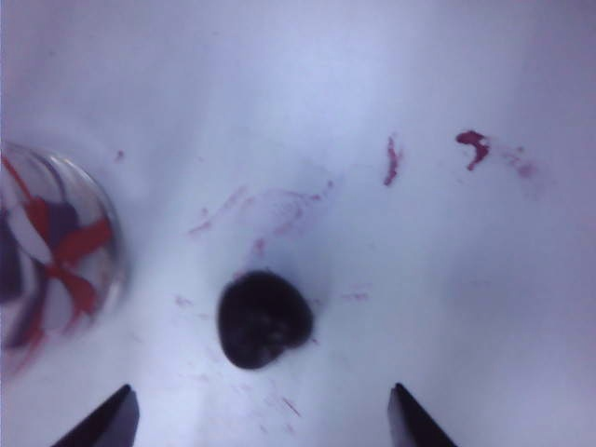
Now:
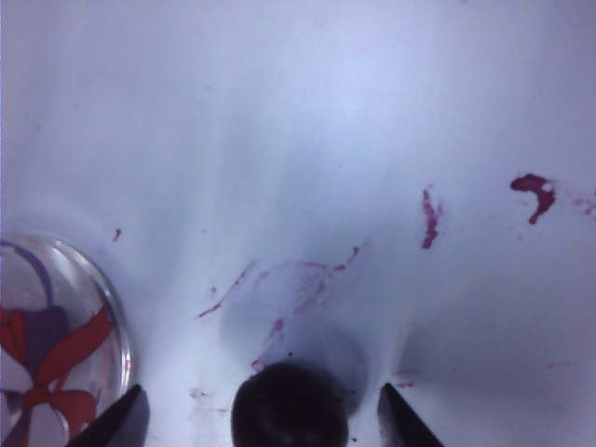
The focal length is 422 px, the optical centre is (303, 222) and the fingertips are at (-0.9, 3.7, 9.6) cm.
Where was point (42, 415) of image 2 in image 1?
[56, 287]
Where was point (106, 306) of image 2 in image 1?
[106, 220]
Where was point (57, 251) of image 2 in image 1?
[64, 165]
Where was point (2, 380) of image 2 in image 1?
[29, 247]
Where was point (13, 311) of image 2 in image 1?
[37, 197]
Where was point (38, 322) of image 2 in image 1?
[56, 211]
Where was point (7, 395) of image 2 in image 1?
[33, 261]
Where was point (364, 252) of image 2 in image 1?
[337, 186]
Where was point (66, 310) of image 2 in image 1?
[76, 209]
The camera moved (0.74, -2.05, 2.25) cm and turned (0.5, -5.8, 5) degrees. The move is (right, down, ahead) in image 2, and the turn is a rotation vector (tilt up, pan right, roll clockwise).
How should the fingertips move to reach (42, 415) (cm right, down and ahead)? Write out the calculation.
Same point in image 1: (56, 287)
Lens distortion: small
With the camera's turn undone = (56, 287) rotated by (-0.5, 5.8, -5) degrees = (116, 306)
Disparity in y = 306 - 415 = -109 px
Pixels from centre = 306 - 222 = 84 px
Depth = (focal length · move down - pixels from centre · move ahead) / disparity = (422 · (-2.05) - 84 · 2.25) / (-109) = (-865.1 - 189) / (-109) = -1054.1 / (-109) = 9.7 cm
Right of the camera = (x - centre x) · depth / focal length = (42 - 303) · 9.7 / 422 = -6.0 cm
Down from the camera = (y - centre y) · depth / focal length = (415 - 222) · 9.7 / 422 = 4.4 cm
Offset = (right, down, depth) - fingertips = (-6.0, 4.4, 9.7) - (-0.9, 3.7, 9.6) = (-5.1, 0.7, 0.1) cm
Would closing now pinch that exact spot? no
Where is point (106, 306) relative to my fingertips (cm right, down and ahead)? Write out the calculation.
Same point in image 1: (106, 220)
Lens distortion: small
With the camera's turn undone = (106, 220) rotated by (-0.5, 5.8, -5) degrees = (156, 238)
Disparity in y = 238 - 306 = -68 px
Pixels from centre = 238 - 222 = 16 px
Depth = (focal length · move down - pixels from centre · move ahead) / disparity = (422 · (-2.05) - 16 · 2.25) / (-68) = (-865.1 - 36) / (-68) = -901.1 / (-68) = 13.3 cm
Right of the camera = (x - centre x) · depth / focal length = (106 - 303) · 13.3 / 422 = -6.2 cm
Down from the camera = (y - centre y) · depth / focal length = (306 - 222) · 13.3 / 422 = 2.6 cm
Offset = (right, down, depth) - fingertips = (-6.2, 2.6, 13.3) - (-0.9, 3.7, 9.6) = (-5.3, -1.1, 3.7) cm
Would closing now pinch that exact spot? no
